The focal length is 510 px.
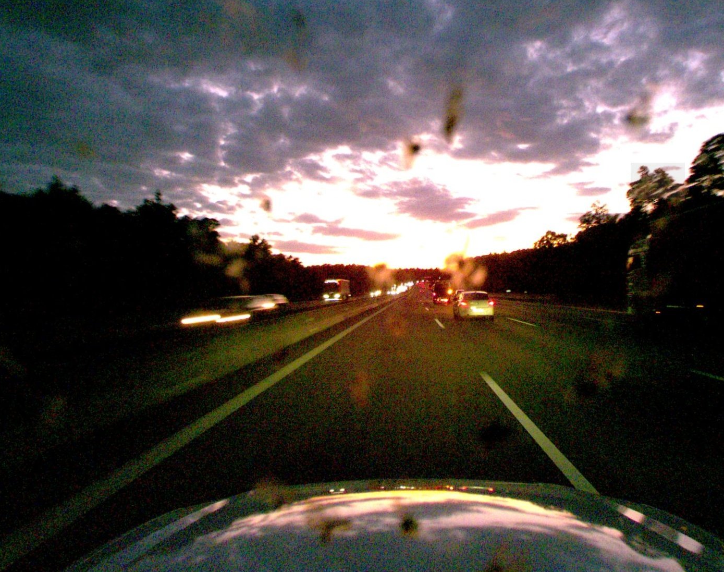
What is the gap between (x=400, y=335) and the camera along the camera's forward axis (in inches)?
675

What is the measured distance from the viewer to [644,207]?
73781mm

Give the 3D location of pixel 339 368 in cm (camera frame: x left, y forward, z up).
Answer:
(44, 995, -159)

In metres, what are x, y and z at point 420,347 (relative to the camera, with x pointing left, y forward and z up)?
(-1.56, 13.36, -1.60)

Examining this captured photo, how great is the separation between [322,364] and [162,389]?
146 inches

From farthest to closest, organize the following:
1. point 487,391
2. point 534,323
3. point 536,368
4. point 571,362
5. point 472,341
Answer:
point 534,323 > point 472,341 > point 571,362 > point 536,368 > point 487,391

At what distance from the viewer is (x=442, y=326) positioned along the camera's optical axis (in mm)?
20685

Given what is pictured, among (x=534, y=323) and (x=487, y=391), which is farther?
(x=534, y=323)

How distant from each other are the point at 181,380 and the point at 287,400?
186 cm

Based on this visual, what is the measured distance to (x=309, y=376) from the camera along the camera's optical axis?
901cm

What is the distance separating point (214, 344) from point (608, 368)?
24.0ft

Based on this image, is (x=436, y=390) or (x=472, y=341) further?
(x=472, y=341)

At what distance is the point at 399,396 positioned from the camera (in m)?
7.22

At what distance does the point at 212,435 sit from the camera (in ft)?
18.1

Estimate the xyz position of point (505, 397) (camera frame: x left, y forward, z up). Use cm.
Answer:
(-201, 694, -153)

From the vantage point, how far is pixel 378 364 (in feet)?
33.8

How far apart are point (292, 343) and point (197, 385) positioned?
6.43 meters

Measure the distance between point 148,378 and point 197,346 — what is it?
1.71 metres

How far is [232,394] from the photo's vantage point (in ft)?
25.1

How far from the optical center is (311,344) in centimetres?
1441

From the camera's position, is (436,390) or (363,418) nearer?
(363,418)

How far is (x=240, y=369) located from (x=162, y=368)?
8.56 feet

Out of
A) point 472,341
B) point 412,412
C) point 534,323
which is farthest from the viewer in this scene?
point 534,323
